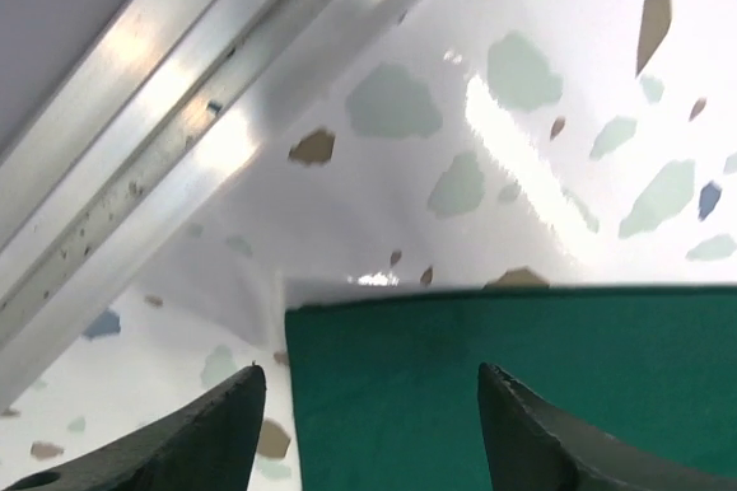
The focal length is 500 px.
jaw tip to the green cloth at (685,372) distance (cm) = 11.5
